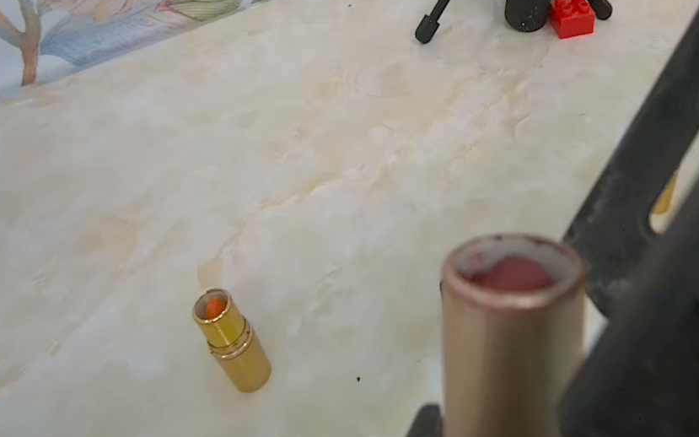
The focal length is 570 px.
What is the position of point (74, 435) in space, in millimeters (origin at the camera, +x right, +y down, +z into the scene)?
(-118, 90, 330)

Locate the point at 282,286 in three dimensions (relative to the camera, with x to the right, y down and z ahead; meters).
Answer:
(-0.032, 0.033, 0.355)

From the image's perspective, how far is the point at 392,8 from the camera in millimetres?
521

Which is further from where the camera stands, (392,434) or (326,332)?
(326,332)

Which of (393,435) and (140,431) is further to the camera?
(140,431)

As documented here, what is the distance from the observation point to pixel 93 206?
1.408ft

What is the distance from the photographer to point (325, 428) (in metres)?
0.299

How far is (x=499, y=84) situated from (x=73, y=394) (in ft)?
1.014

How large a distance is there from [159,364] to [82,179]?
16.3 cm

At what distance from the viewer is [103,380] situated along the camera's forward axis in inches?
13.58

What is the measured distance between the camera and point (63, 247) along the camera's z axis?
0.411 m

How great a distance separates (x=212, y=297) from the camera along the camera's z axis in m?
0.287

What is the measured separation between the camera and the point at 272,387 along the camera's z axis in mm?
318

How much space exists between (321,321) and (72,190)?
20.8 cm

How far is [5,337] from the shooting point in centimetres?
37.5

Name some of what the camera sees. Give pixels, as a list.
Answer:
- lipstick (509, 368)

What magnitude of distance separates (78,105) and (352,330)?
302mm

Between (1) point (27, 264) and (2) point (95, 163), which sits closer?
(1) point (27, 264)
